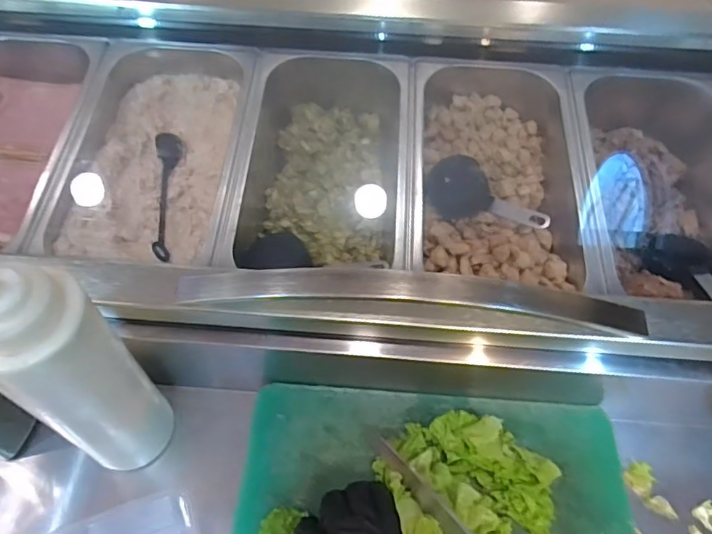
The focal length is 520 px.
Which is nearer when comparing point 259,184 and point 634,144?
point 259,184

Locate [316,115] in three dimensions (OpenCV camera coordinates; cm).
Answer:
(-4.8, -18.2, 63.0)

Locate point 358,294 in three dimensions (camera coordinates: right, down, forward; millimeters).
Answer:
(2, 27, 504)

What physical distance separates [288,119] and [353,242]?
0.627 ft

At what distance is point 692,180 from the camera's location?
2.032 feet

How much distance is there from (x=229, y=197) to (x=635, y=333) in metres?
0.37

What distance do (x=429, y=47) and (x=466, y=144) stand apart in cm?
11.8

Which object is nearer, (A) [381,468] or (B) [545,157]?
(A) [381,468]

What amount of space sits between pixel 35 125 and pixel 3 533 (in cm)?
45.3

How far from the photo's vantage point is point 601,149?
2.096ft

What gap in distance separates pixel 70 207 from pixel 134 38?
0.24 meters

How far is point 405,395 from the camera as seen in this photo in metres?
0.50

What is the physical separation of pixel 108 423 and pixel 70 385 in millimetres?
80

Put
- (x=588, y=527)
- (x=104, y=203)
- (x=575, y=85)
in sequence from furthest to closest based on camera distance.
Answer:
(x=575, y=85) > (x=104, y=203) > (x=588, y=527)

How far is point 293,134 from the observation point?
2.029 feet

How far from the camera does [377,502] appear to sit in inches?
15.50

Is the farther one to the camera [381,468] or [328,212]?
[328,212]

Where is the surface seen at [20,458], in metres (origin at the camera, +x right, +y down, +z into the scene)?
(-0.306, 0.175, 0.478)

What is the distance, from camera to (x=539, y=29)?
0.62 meters

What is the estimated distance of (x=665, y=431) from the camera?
21.96 inches

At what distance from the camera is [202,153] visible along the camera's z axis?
581mm

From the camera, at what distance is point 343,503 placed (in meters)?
0.39

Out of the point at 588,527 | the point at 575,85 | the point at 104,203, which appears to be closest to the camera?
the point at 588,527
